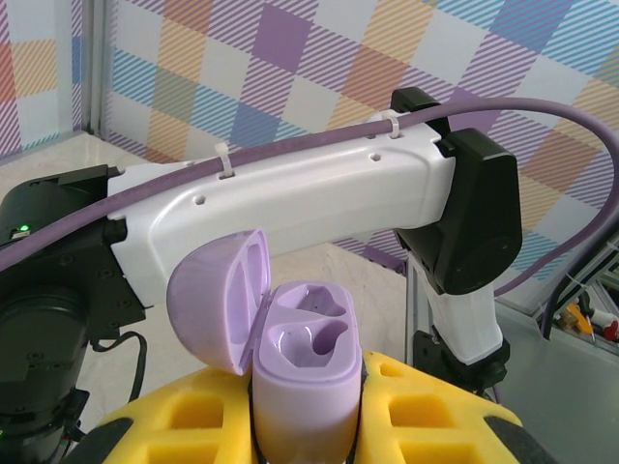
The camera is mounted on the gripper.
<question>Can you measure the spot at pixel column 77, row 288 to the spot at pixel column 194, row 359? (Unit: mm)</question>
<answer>About 311 mm</answer>
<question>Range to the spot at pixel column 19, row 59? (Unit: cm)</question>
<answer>About 60.1 cm</answer>
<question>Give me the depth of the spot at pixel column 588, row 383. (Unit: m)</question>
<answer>About 0.683 m</answer>
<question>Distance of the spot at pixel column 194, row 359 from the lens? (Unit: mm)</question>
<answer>About 456 mm</answer>
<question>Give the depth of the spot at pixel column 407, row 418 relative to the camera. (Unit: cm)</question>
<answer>About 6.8 cm</answer>
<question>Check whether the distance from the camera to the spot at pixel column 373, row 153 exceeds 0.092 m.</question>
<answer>Yes</answer>
